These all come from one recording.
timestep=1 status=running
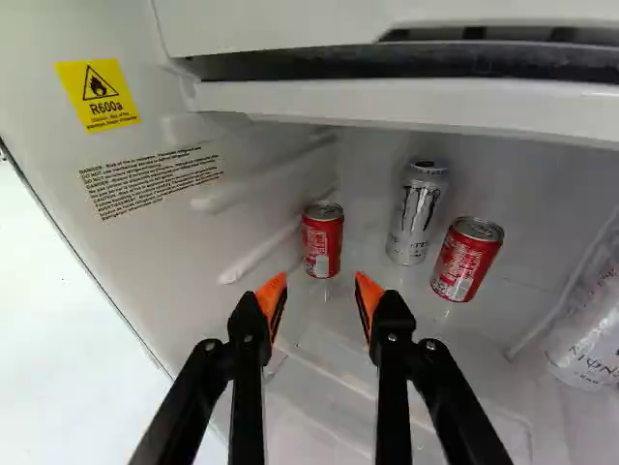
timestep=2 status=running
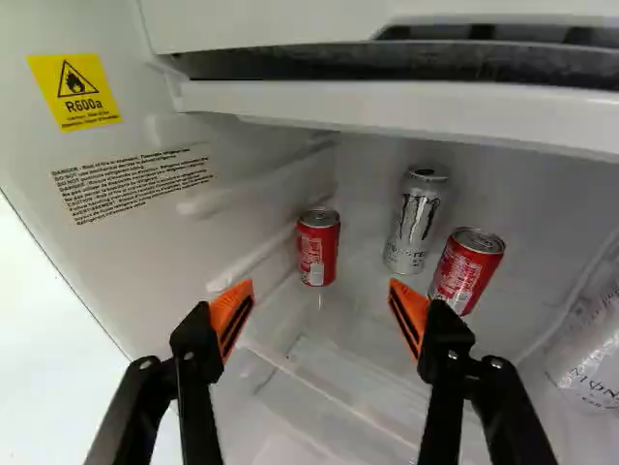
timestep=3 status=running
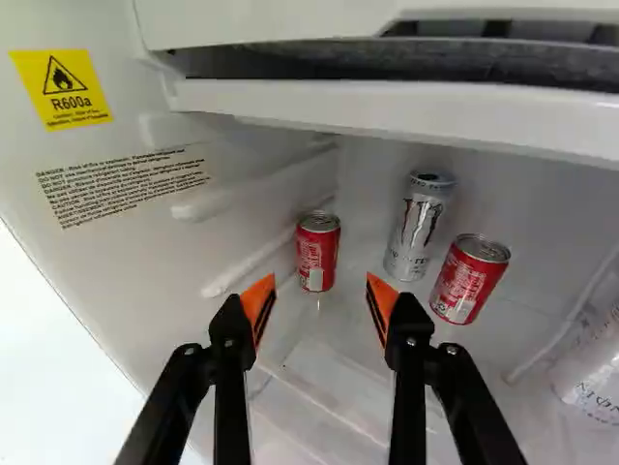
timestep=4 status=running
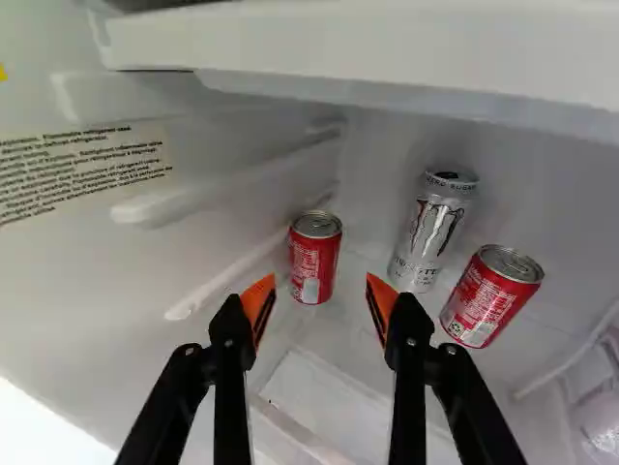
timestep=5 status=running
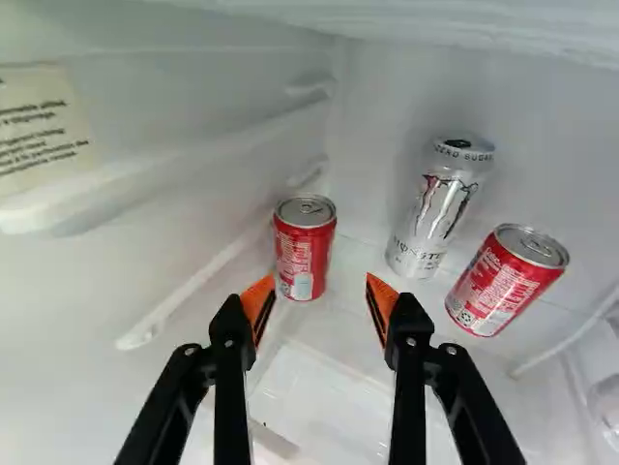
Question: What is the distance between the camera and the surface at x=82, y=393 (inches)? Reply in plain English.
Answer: Close to 4.5 in.

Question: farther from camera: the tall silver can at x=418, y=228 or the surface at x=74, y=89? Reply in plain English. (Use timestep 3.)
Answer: the tall silver can at x=418, y=228

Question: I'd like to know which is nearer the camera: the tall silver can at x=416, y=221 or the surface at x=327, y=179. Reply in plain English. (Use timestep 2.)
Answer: The tall silver can at x=416, y=221.

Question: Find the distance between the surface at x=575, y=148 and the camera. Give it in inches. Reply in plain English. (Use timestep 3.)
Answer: Roughly 2.8 in.

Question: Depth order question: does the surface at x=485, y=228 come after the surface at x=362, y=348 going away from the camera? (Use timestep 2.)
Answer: no

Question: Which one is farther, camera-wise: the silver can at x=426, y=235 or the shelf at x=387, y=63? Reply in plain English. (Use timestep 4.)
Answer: The silver can lies farther out.

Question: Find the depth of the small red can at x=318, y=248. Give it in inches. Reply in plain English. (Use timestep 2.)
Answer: The small red can at x=318, y=248 sits about 11.6 in away.

